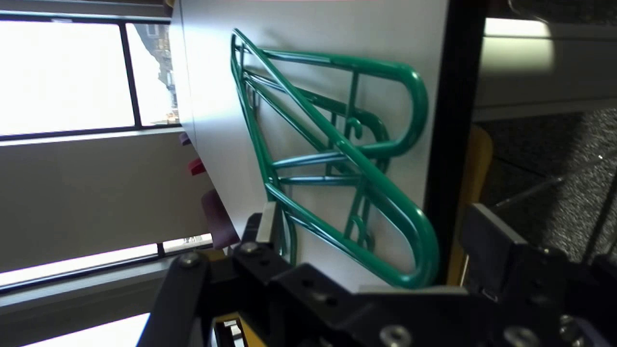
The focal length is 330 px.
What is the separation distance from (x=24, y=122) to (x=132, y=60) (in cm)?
107.2

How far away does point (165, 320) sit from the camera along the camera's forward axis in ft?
0.314

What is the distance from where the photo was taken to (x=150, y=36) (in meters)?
3.152

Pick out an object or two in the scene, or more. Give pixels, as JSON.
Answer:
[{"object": "top hanger", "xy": [428, 246]}]

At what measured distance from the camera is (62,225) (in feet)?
9.988

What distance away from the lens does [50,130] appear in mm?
3027

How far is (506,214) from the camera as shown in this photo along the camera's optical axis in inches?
36.62

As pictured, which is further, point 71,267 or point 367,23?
point 71,267

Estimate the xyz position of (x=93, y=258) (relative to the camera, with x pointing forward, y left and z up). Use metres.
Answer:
(3.479, 2.210, -0.897)

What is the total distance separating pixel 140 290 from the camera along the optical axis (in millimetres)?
3432

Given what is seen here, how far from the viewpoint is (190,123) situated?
173.0cm

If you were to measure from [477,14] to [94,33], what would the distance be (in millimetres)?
3623

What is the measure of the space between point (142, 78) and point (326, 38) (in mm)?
3450

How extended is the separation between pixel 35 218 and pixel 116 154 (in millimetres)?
881

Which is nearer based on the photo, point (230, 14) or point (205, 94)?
point (230, 14)

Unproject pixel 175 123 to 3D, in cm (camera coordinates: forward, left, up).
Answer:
(342.3, 133.0, 51.8)

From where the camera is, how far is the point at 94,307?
3272 mm
